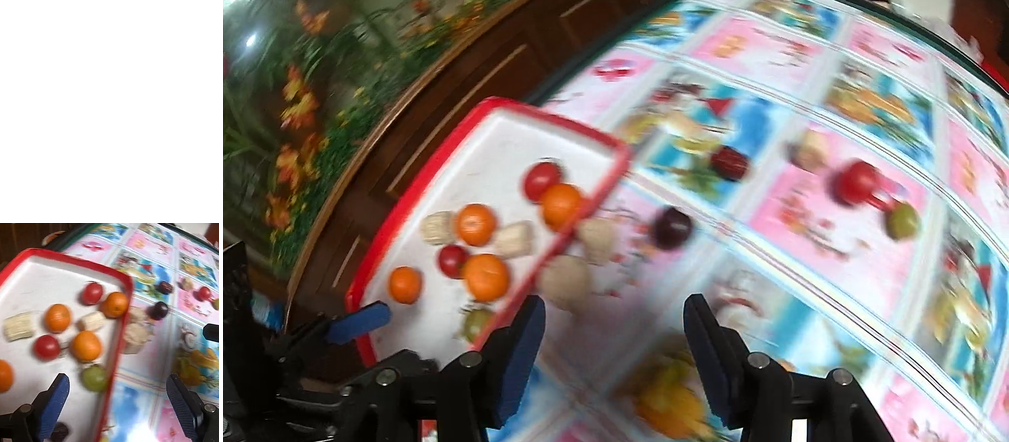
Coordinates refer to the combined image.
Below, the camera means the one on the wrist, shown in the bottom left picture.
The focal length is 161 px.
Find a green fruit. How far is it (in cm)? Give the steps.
Position in the image: (94, 378)
Edge pixels: (90, 365), (97, 392)
Size in the image = √((97 − 90)² + (392 − 365)²) = 28 px
Actual size ≈ 2.8 cm
Distance = focal length × actual size / size in the image = 161 × 2.8 / 28 = 16.1 cm
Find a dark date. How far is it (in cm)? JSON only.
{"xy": [59, 433], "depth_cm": 12.2}
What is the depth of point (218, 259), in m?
0.487
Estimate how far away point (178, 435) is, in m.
0.161
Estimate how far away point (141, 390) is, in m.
0.186
